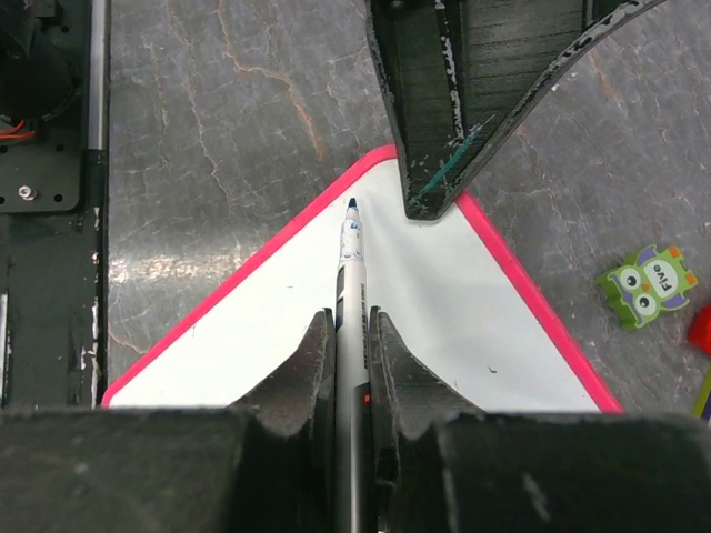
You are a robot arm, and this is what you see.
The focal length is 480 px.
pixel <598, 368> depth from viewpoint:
378 millimetres.
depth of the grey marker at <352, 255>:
161 millimetres.
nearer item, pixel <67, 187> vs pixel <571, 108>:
Pixel <67, 187>.
